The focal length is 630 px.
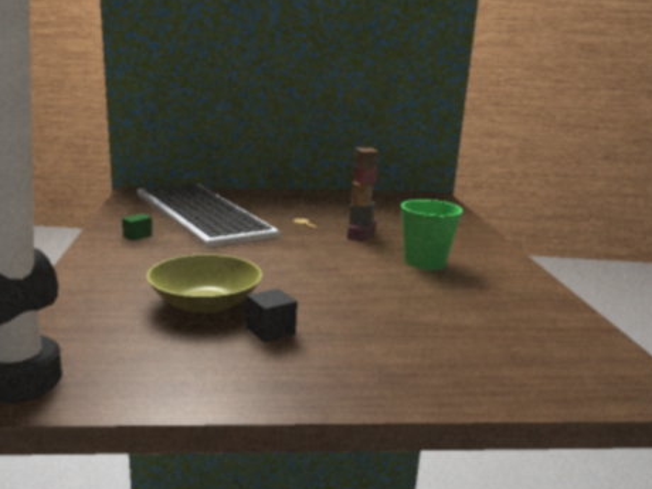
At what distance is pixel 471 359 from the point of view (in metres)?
0.686

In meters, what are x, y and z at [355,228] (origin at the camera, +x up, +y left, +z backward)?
(0.025, -0.047, -1.044)

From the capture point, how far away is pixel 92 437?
1.735 feet

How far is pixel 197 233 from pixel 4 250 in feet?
1.616

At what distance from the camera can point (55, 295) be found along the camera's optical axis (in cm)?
56.7

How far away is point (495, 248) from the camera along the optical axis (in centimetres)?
105.1

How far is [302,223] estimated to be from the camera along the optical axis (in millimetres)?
1121

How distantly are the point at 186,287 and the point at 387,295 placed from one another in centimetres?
26.5

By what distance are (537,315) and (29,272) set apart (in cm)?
59.5

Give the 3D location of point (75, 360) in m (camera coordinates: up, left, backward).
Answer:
(-0.120, 0.257, -0.628)

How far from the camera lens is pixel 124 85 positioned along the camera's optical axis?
1255mm

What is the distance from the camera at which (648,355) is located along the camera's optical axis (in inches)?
28.41

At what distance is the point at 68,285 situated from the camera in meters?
0.807

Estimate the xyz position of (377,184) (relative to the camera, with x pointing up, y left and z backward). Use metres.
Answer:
(0.129, -0.112, -1.389)

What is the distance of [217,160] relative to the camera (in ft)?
4.357
